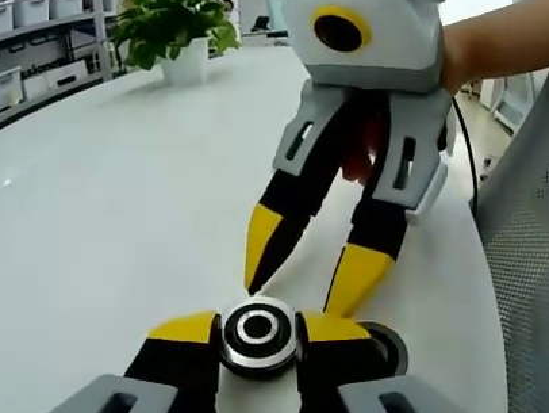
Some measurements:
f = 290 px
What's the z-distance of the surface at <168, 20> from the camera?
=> The depth is 57.4 centimetres.
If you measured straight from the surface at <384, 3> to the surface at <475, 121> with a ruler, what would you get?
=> Just about 398.2 centimetres.
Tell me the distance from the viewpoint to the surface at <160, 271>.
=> 18.0 centimetres, roughly.
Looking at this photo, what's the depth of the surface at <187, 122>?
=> Its depth is about 43.1 centimetres.
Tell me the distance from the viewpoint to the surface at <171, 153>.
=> About 33.3 centimetres from the camera.
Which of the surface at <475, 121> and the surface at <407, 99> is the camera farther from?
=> The surface at <475, 121> sits farther back.
